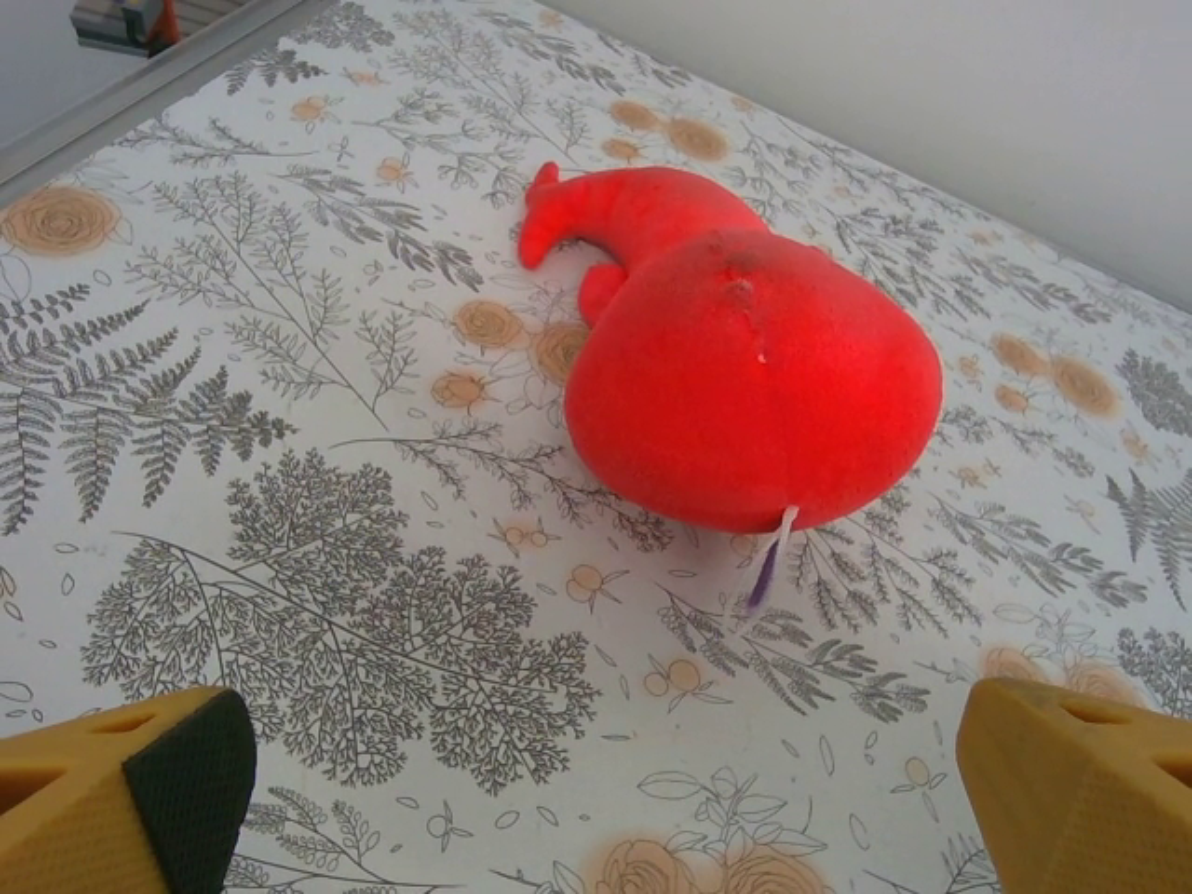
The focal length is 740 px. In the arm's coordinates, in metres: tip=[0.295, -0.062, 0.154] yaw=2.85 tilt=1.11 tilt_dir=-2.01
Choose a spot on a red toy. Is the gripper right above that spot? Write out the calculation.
Red toy: pixel (751, 382)
Spot straight below the gripper: (461, 869)
Offset right in the picture: about 0.062 m
Offset up in the picture: about 0.118 m
Picture right, in the arm's axes = (cos(yaw), sin(yaw)) = (cos(2.85), sin(2.85)) = (-0.958, 0.287)
Picture up, in the arm's axes = (-sin(yaw), cos(yaw)) = (-0.287, -0.958)
Move = offset right * picture right + offset up * picture up = 0.062 * (-0.958, 0.287) + 0.118 * (-0.287, -0.958) = (-0.093, -0.095) m
Goal = tip + move = (0.295, -0.062) + (-0.093, -0.095) = (0.202, -0.157) m
Distance to move = sqrt((-0.093)^2 + (-0.095)^2) = 0.133 m
Lined up (within 0.02 m)? 0.133 >= 0.02, so no
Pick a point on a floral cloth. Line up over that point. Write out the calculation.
Floral cloth: pixel (295, 485)
Spot straight below the gripper: (461, 869)
Offset right in the picture: about -0.071 m
Offset up in the picture: about 0.116 m
Picture right, in the arm's axes = (cos(yaw), sin(yaw)) = (cos(2.85), sin(2.85)) = (-0.958, 0.287)
Picture up, in the arm's axes = (-sin(yaw), cos(yaw)) = (-0.287, -0.958)
Move = offset right * picture right + offset up * picture up = -0.071 * (-0.958, 0.287) + 0.116 * (-0.287, -0.958) = (0.035, -0.132) m
Goal = tip + move = (0.295, -0.062) + (0.035, -0.132) = (0.330, -0.194) m
Distance to move = sqrt(0.035^2 + (-0.132)^2) = 0.137 m
Lined up already (within 0.02 m)? 0.137 >= 0.02, so no
